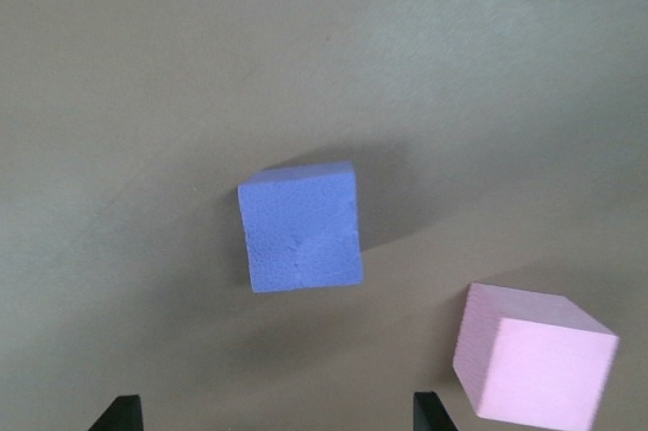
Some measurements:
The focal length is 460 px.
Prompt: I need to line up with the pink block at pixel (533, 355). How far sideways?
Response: 0.131 m right

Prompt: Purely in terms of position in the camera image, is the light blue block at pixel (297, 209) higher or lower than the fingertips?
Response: higher

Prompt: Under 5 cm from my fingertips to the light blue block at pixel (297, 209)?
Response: no

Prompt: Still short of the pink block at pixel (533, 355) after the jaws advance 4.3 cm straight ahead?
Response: yes

